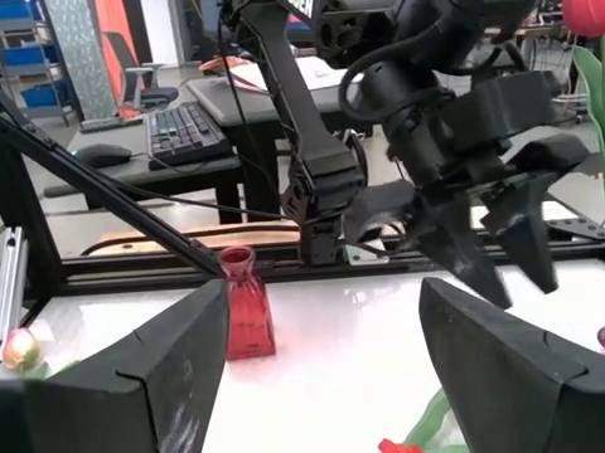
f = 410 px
In the gripper's frame, the red vase located at (250, 344) sits relative to its pointing line, up or down, at 7.8 inches down.
In the pointing direction, the distance still to close between the jaws and the red vase located at (250, 344) is 9.7 inches.
The off-center distance of the pink tulip located at (594, 18) from the gripper centerline is 6.4 inches right.
The side of the gripper that the red vase located at (250, 344) is on is the left.
